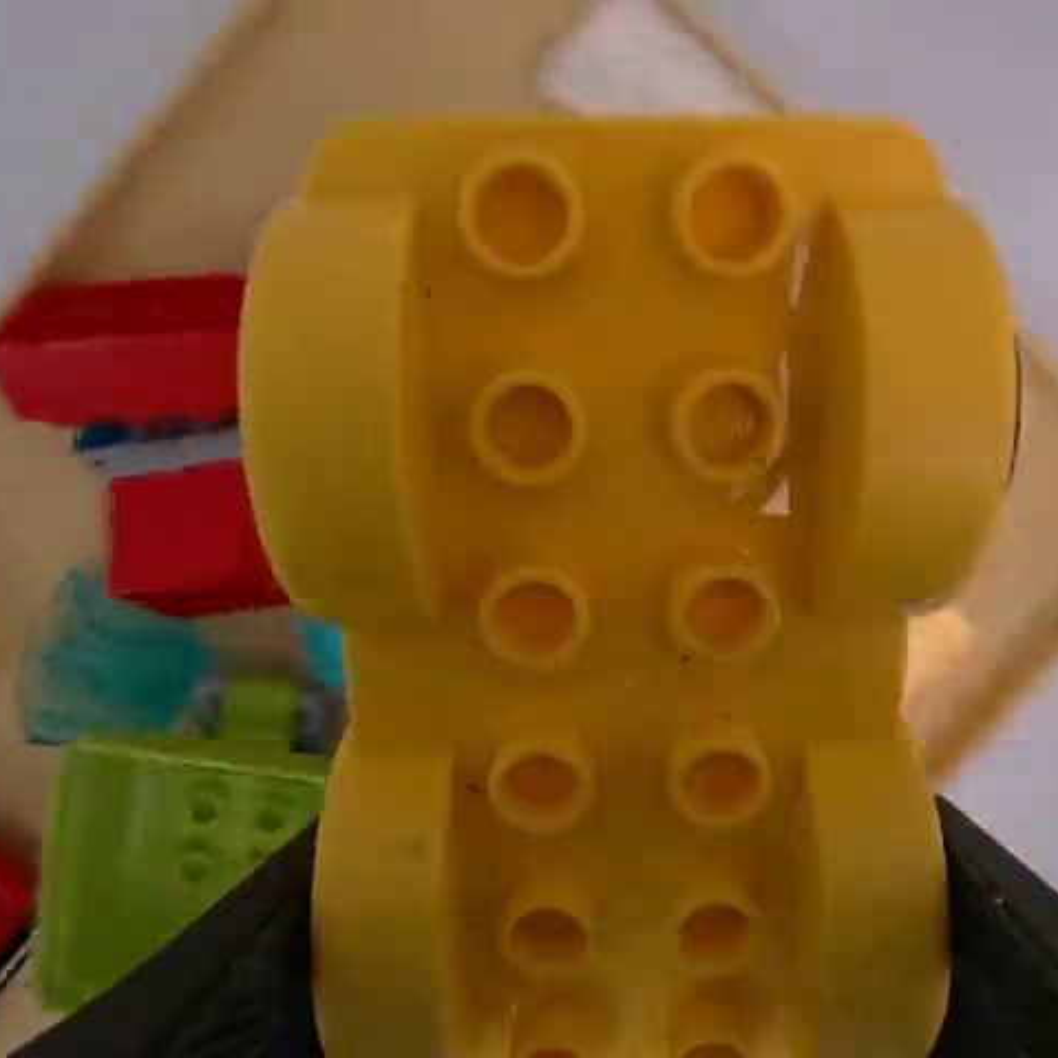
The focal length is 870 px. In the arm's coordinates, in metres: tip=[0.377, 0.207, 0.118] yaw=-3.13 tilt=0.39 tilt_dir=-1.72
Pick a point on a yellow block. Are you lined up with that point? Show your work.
Yellow block: pixel (630, 820)
Spot straight below the gripper: (631, 849)
Gap right in the picture ≈ -0.002 m
Gap up in the picture ≈ 0.010 m
Picture right, in the arm's axes = (cos(yaw), sin(yaw)) = (cos(-3.13), sin(-3.13)) = (-1.000, -0.012)
Picture up, in the arm's axes = (-sin(yaw), cos(yaw)) = (0.012, -1.000)
Move = gap right × picture right + gap up × picture up = -0.002 × (-1.000, -0.012) + 0.010 × (0.012, -1.000) = (0.002, -0.010) m
Target = tip + move = (0.377, 0.207) + (0.002, -0.010) = (0.379, 0.197) m
Distance to move = √(0.002² + (-0.010)²) = 0.010 m
Lined up (within 0.02 m)? 0.010 < 0.02, so yes
